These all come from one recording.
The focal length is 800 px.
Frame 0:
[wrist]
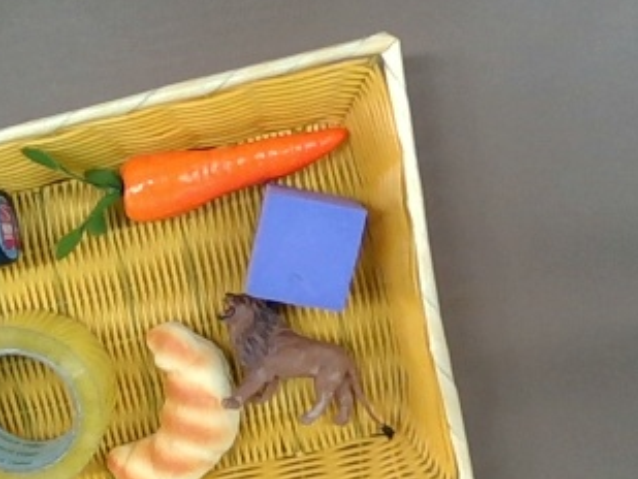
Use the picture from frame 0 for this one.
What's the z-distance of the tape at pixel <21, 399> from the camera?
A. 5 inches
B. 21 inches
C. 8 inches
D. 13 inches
B
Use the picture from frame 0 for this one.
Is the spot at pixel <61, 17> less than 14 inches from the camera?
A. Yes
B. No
B
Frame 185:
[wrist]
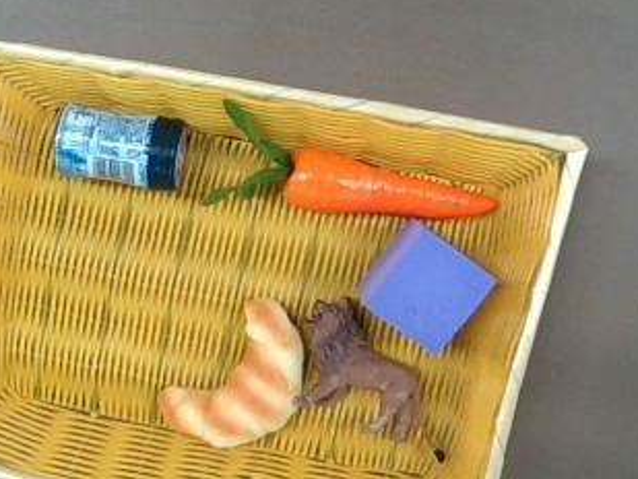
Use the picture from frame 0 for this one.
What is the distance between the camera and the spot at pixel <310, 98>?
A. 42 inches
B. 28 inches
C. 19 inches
C
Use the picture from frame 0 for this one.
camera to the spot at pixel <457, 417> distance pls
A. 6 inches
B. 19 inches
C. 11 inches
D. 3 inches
B
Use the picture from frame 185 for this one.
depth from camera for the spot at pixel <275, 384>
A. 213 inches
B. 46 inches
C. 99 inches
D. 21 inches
D
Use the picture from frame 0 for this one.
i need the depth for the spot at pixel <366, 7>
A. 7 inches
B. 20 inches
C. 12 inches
B
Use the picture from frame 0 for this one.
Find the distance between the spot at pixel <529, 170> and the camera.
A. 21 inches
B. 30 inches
A
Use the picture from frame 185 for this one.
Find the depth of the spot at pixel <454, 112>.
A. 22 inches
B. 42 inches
A
